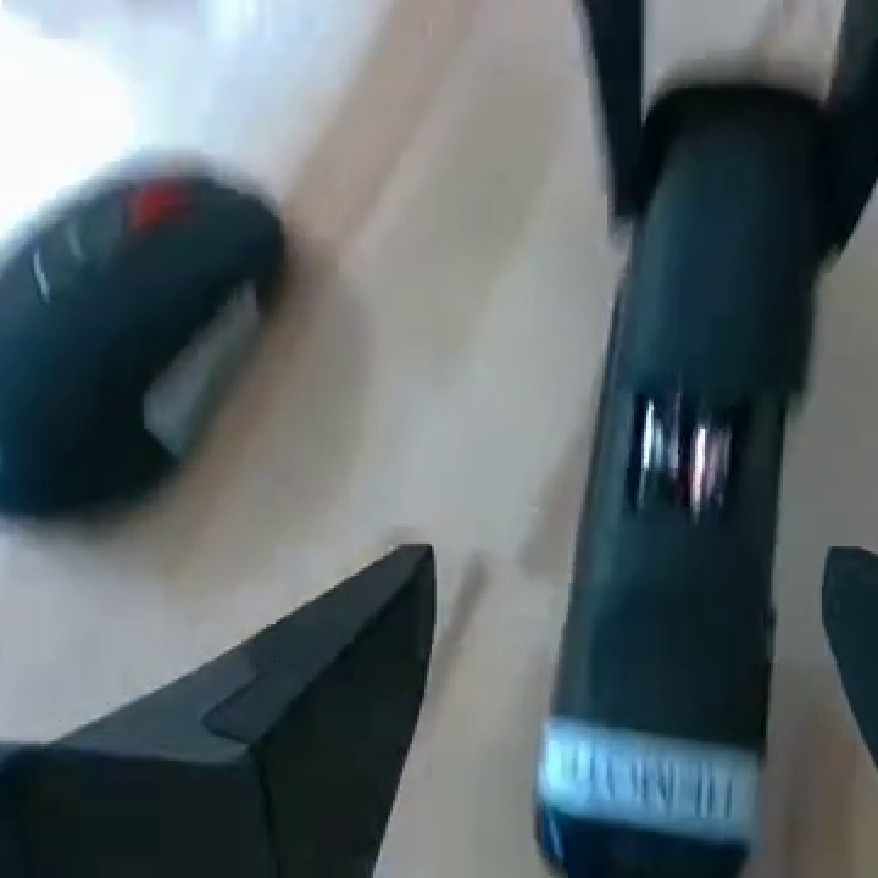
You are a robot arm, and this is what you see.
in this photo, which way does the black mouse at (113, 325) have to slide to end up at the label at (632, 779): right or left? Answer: Right
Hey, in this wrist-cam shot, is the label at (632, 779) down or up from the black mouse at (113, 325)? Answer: Down
